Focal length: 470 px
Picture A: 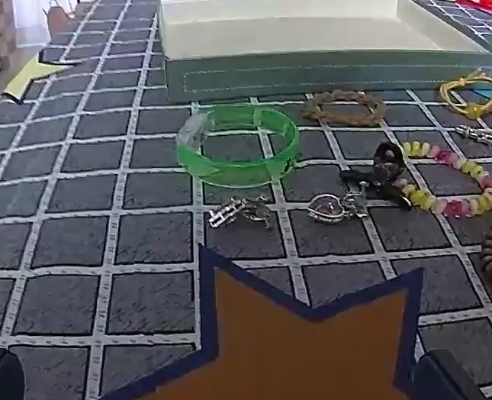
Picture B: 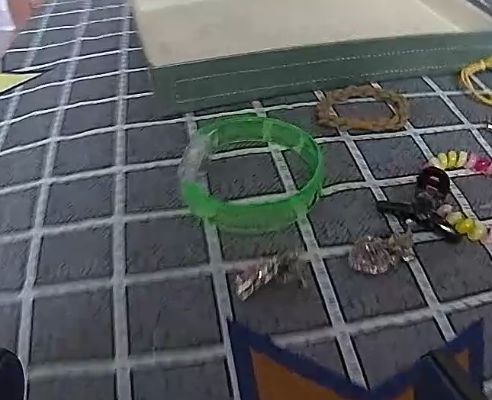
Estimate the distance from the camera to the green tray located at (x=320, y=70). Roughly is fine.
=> Around 291 millimetres.
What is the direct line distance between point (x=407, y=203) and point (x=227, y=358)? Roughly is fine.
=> Around 112 millimetres.
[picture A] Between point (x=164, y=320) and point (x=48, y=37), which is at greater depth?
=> Point (x=48, y=37), by depth.
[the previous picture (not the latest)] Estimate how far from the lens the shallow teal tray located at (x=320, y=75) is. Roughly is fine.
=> About 341 millimetres.
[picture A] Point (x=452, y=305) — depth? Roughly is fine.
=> It's about 192 millimetres away.
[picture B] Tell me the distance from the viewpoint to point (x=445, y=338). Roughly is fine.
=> Close to 171 millimetres.
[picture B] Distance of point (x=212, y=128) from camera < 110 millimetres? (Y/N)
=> N
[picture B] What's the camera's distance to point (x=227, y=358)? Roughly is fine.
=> It's 169 millimetres away.
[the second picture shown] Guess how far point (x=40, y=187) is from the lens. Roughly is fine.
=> Estimated at 244 millimetres.
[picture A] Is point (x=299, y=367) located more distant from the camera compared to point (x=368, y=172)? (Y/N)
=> N
